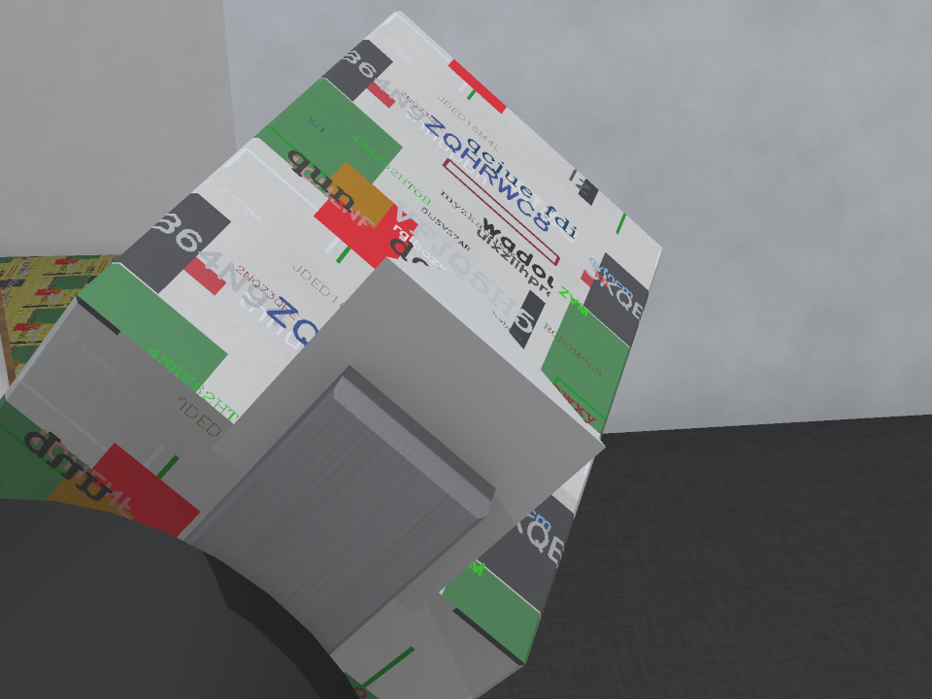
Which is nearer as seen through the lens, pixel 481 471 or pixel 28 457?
pixel 481 471

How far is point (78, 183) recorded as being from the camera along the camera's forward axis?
3154mm

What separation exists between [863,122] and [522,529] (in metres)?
0.606

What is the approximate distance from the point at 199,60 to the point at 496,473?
3.060 m

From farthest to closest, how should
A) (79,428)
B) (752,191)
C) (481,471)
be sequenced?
(752,191), (79,428), (481,471)

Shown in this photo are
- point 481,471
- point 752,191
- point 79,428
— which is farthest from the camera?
point 752,191

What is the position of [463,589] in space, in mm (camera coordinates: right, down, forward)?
(0, 32, 170)

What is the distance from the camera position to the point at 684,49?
70.4 centimetres

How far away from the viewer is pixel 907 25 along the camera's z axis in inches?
27.93

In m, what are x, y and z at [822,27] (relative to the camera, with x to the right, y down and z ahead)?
(0.197, -0.178, 0.706)

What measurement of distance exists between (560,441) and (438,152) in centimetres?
12.2

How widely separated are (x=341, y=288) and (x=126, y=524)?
70mm

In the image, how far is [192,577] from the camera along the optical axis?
12.6 cm

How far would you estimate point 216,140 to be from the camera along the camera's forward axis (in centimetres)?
311.3

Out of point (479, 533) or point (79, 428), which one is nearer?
point (479, 533)

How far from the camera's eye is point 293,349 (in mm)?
177

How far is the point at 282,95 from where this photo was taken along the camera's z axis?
0.694 m

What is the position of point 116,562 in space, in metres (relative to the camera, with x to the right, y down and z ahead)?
(-0.034, 0.021, 0.124)

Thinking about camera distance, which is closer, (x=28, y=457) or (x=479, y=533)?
(x=479, y=533)

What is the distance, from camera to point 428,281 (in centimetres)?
13.3

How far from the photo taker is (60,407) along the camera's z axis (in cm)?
16.8

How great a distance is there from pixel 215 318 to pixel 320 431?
0.179 ft
